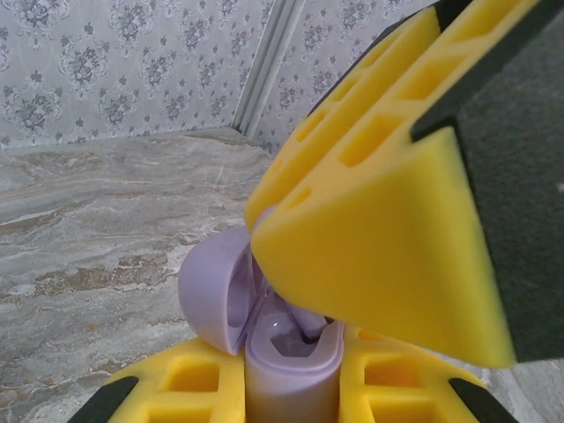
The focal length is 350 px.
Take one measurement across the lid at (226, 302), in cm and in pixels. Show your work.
Actual span ≈ 2.3 cm
Edge pixels: (204, 240), (241, 344)
Apparent span = √((241 - 204)² + (344 - 240)²) = 110 px
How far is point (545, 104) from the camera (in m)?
0.037
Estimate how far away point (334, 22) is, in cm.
64.3
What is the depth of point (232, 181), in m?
0.567
